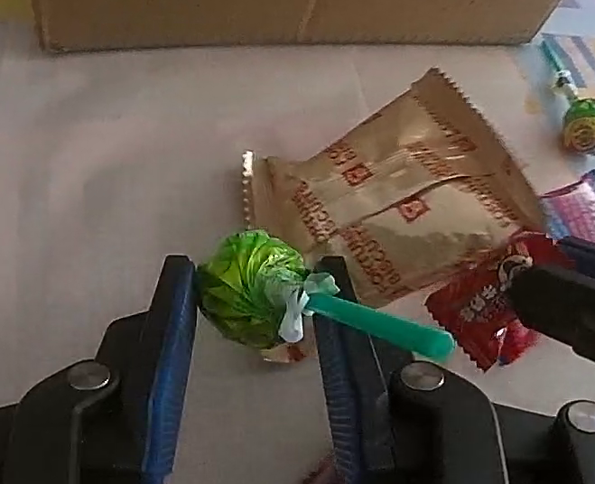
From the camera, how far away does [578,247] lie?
0.451 ft

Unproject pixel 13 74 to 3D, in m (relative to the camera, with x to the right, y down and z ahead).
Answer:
(-0.102, -0.057, 0.174)

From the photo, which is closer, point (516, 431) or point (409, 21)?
point (516, 431)

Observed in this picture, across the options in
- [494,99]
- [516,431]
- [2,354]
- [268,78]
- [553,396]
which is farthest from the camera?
[494,99]

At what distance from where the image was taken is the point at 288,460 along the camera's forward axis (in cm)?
14.1

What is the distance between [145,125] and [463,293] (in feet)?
0.375

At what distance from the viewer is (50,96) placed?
0.569 feet

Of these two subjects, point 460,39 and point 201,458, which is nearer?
point 201,458

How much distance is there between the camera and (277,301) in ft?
0.360

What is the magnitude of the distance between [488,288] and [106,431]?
0.105 meters

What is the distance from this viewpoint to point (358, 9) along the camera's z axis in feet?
0.645

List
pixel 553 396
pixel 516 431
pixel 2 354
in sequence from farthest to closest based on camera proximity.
pixel 553 396 → pixel 2 354 → pixel 516 431

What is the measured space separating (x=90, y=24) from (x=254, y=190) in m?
0.082

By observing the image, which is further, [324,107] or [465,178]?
[324,107]

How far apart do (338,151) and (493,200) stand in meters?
0.044

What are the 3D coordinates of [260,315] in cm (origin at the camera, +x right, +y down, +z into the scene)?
(-0.7, 1.5, 11.2)

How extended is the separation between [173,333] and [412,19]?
170 millimetres

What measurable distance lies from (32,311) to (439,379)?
0.111 metres

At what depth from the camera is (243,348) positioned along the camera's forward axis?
153 millimetres

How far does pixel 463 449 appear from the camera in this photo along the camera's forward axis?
0.069 metres

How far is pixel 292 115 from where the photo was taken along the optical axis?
0.637 feet

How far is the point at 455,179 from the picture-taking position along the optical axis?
140mm

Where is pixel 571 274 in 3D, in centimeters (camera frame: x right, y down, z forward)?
(6.6, 1.0, 12.4)
